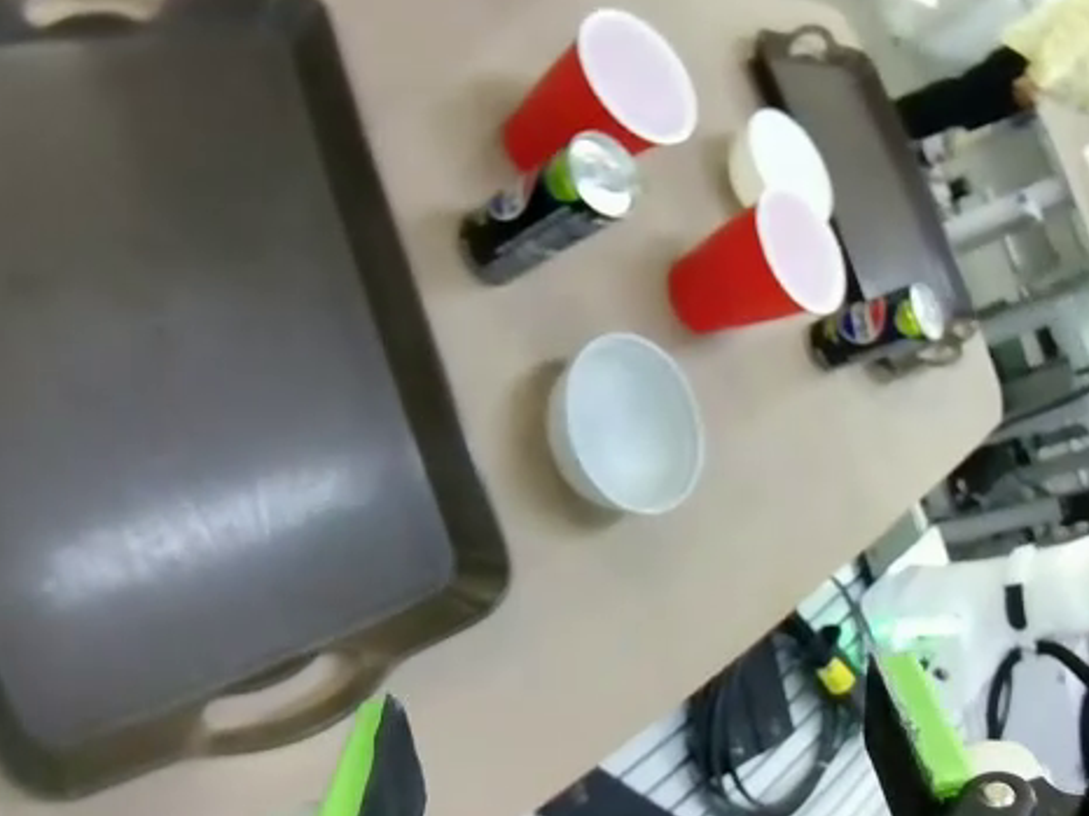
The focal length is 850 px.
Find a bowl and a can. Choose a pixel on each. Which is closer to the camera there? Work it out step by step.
Bowl: at (622, 410), depth: about 54.0 cm
Can: at (576, 195), depth: about 44.4 cm
Depths: 44.4 < 54.0
Answer: can
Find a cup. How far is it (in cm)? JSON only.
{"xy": [615, 83], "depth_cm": 50.9}
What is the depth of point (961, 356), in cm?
91.7
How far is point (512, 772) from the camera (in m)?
0.441
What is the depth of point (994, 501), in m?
2.604
